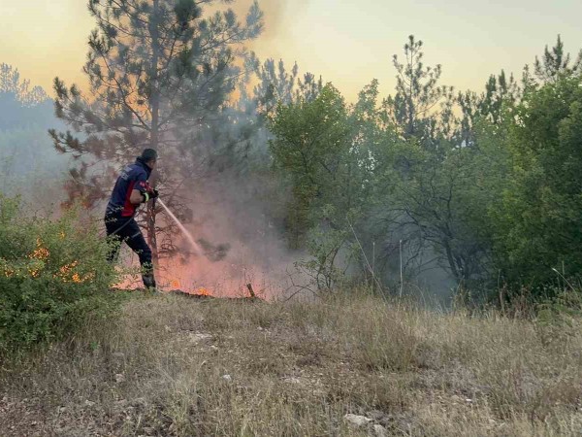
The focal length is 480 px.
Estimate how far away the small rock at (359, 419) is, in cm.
264.3
